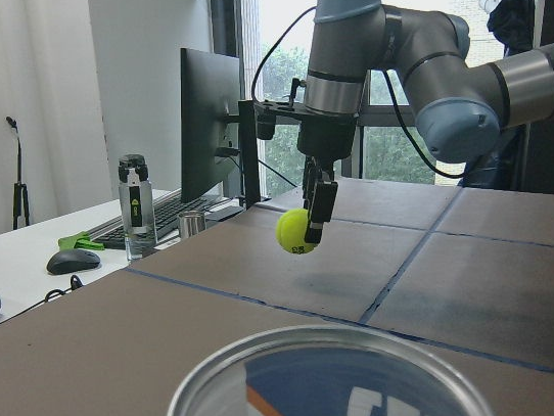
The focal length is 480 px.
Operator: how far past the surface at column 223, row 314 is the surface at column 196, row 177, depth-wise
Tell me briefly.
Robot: About 48.2cm further away.
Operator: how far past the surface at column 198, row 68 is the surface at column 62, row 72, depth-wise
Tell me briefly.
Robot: About 140.8cm further away.
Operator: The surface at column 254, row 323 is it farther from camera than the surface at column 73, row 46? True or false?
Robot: False.
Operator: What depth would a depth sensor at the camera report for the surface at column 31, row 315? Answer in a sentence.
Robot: The surface at column 31, row 315 sits about 61.8cm away.
